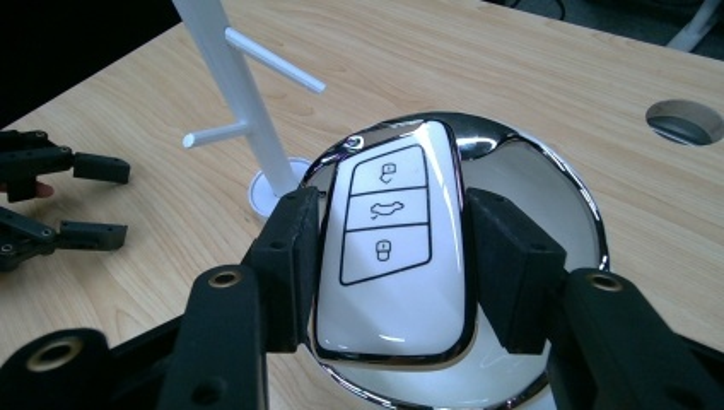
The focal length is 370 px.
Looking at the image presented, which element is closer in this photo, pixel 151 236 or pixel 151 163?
pixel 151 236

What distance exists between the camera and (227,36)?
0.179 meters

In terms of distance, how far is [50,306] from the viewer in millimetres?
269

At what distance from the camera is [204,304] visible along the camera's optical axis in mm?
63

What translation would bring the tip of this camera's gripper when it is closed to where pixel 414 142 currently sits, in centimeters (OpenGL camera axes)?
(0.8, 2.6, -0.7)

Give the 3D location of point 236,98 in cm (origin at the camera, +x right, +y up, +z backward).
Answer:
(-6.9, 5.9, -20.5)

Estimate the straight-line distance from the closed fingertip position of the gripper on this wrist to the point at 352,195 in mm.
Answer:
15

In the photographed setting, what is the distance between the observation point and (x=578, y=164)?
0.876 feet

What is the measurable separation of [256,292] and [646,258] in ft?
0.808

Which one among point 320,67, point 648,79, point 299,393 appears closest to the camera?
point 299,393

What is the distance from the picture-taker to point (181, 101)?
1.279ft

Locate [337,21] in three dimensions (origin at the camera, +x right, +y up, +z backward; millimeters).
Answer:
(-28, 214, -431)

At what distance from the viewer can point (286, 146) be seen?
32.7 centimetres

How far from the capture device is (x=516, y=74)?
1.086 ft

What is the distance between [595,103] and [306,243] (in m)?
0.304

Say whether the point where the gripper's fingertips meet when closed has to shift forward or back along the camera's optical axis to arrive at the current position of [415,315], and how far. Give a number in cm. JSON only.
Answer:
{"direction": "back", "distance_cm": 2.5}

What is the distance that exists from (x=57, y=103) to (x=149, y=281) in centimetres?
30.7

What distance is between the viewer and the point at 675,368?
50 mm

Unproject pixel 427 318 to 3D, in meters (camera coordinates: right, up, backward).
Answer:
(0.015, -0.026, -0.086)

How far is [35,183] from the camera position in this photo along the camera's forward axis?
0.298 metres

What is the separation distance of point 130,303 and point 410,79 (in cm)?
29.6

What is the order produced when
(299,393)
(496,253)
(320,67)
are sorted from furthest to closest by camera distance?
1. (320,67)
2. (299,393)
3. (496,253)

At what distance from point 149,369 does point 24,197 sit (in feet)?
1.091

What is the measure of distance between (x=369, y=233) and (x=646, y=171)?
0.821ft

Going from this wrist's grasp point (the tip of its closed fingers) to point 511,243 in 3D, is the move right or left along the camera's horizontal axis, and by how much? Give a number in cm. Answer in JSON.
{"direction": "right", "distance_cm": 2.2}

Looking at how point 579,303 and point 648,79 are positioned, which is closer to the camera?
point 579,303

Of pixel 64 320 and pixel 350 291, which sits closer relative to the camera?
pixel 350 291
